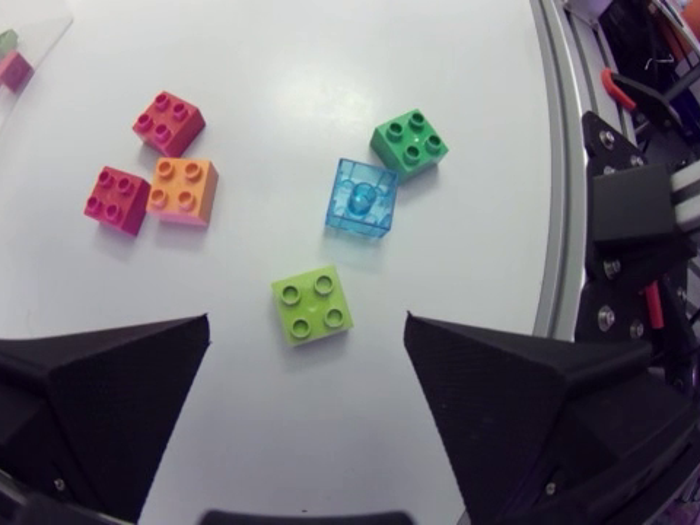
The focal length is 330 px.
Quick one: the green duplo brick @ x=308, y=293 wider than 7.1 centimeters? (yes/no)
No

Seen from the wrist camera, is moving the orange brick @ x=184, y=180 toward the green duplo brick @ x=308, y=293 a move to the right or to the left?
right

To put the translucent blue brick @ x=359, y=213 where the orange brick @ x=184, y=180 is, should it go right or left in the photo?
left

